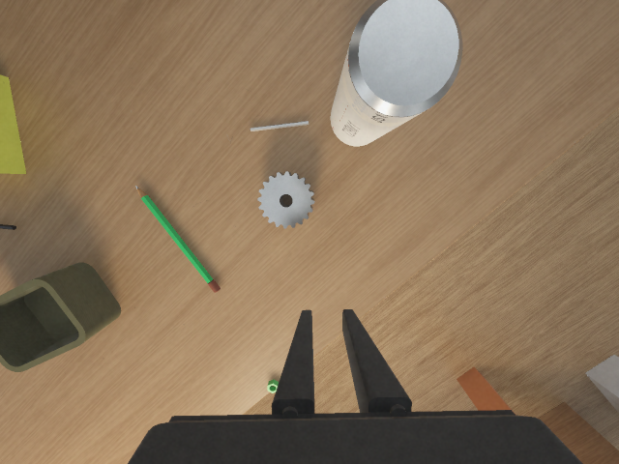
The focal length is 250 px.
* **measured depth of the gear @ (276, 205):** 9 in.
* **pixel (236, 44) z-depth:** 9 in.
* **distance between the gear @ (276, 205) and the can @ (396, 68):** 6 in.
